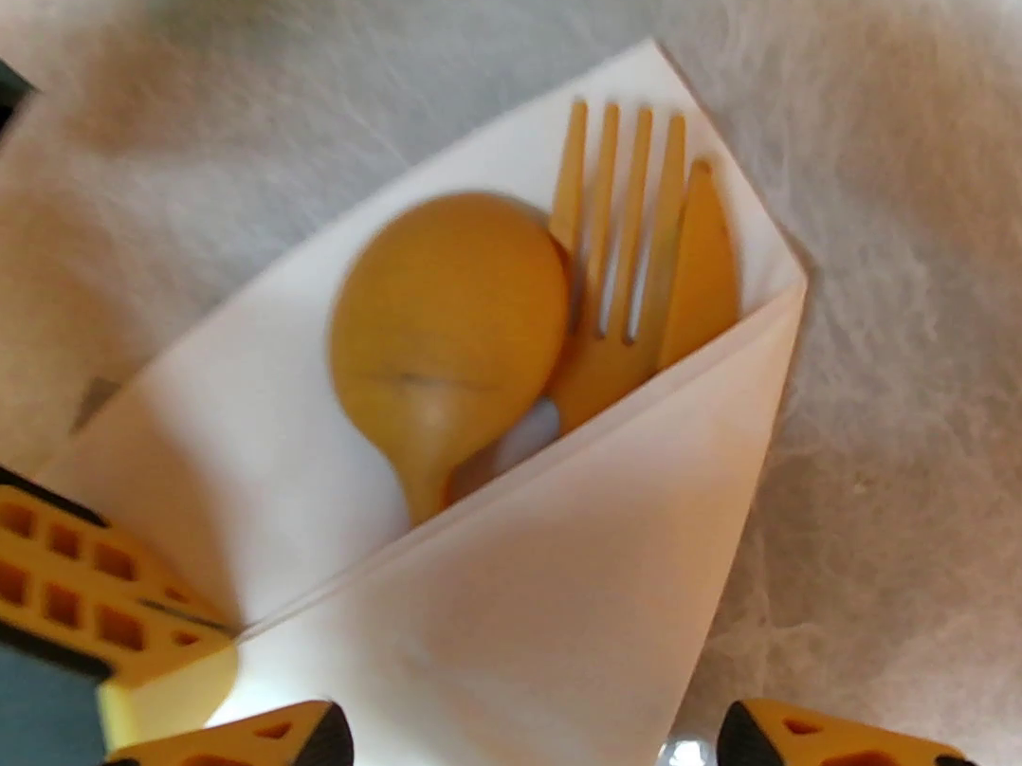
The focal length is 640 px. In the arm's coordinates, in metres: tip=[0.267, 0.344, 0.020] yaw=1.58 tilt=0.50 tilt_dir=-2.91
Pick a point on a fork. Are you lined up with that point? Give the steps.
Fork: at (604, 363)
Where the gripper would land: (538, 697)
Offset right in the picture ≈ 0.010 m
Offset up in the picture ≈ 0.055 m
Picture right, in the arm's axes = (cos(yaw), sin(yaw)) = (cos(1.58), sin(1.58)) = (-0.009, 1.000)
Picture up, in the arm's axes = (-sin(yaw), cos(yaw)) = (-1.000, -0.009)
Move = offset right × picture right + offset up × picture up = 0.010 × (-0.009, 1.000) + 0.055 × (-1.000, -0.009) = (-0.055, 0.010) m
Target = tip + move = (0.267, 0.344) + (-0.055, 0.010) = (0.212, 0.354) m
Distance to move = √((-0.055)² + 0.010²) = 0.056 m
Lined up (within 0.02 m)? 0.056 ≥ 0.02, so no
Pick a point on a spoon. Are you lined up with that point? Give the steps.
Spoon: at (452, 305)
Where the gripper would land: (538, 697)
Offset right in the picture ≈ -0.012 m
Offset up in the picture ≈ 0.063 m
Picture right, in the arm's axes = (cos(yaw), sin(yaw)) = (cos(1.58), sin(1.58)) = (-0.009, 1.000)
Picture up, in the arm's axes = (-sin(yaw), cos(yaw)) = (-1.000, -0.009)
Move = offset right × picture right + offset up × picture up = -0.012 × (-0.009, 1.000) + 0.063 × (-1.000, -0.009) = (-0.063, -0.013) m
Target = tip + move = (0.267, 0.344) + (-0.063, -0.013) = (0.204, 0.331) m
Distance to move = √((-0.063)² + (-0.013)²) = 0.064 m
Lined up (within 0.02 m)? 0.064 ≥ 0.02, so no
